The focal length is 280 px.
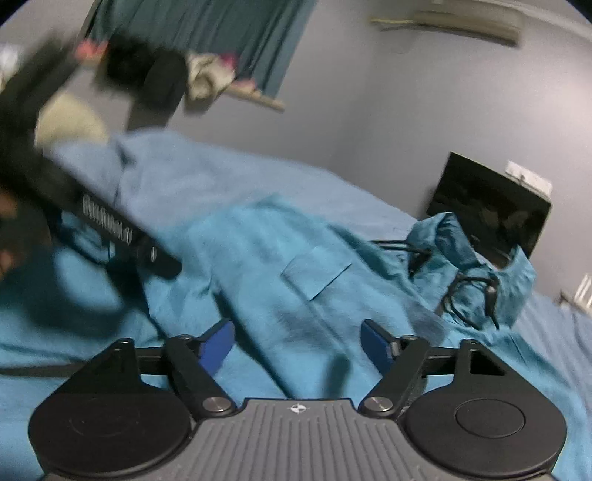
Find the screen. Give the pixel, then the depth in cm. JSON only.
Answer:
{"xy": [489, 211], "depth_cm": 145.3}

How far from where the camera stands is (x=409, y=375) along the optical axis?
0.069m

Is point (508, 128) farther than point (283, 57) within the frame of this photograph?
No

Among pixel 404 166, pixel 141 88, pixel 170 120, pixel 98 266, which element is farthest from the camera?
pixel 404 166

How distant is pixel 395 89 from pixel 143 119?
208.1 cm

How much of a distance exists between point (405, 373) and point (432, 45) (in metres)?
2.798

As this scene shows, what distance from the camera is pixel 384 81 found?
2.122 meters

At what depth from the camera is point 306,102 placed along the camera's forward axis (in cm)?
211.3

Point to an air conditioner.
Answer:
[455,19]

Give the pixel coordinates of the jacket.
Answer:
[288,266]

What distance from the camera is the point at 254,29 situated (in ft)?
5.451

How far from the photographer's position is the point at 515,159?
4.573 ft

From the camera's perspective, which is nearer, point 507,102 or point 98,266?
point 98,266

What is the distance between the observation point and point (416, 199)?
1.978 meters

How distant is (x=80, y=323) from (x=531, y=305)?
0.931 metres

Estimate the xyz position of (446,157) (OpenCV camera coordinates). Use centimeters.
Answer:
(112.2, -76.2, 178.5)

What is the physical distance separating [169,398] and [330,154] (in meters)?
2.728

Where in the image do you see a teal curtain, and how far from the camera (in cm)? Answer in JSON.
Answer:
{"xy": [229, 33], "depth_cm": 159.3}

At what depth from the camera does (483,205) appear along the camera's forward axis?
4.849 ft

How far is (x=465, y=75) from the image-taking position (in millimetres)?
1569

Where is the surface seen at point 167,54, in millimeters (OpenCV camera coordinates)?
(-780, -1208, 1174)
